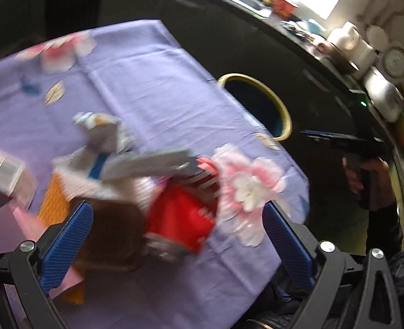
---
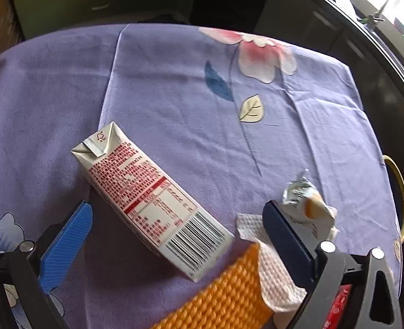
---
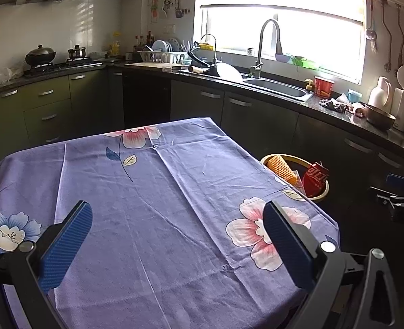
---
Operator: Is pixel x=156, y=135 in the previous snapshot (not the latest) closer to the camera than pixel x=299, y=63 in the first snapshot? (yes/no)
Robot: yes
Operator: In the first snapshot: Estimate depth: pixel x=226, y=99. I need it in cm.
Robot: 39.6 cm
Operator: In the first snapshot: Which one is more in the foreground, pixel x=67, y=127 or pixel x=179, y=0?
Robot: pixel x=67, y=127
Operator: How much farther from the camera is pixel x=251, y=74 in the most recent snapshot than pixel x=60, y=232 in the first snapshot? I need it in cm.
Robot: 118.0 cm
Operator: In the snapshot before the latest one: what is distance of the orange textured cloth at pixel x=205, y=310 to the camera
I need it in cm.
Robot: 12.7 cm
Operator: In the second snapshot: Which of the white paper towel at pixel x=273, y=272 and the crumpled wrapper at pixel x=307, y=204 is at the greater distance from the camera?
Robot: the crumpled wrapper
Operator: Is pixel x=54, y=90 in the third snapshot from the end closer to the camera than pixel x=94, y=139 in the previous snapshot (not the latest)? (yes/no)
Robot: no
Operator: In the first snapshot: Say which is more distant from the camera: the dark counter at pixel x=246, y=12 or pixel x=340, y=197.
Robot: pixel x=340, y=197
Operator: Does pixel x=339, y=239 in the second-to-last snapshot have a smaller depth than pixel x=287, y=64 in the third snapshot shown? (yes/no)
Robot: yes
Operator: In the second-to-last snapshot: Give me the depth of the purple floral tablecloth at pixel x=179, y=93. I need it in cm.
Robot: 21.5 cm
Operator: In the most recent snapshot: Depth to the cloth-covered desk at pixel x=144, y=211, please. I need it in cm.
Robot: 34.5 cm
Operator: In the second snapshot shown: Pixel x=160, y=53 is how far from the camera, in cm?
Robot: 21.9 cm
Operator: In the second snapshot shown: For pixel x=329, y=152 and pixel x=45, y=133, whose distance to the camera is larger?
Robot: pixel x=329, y=152
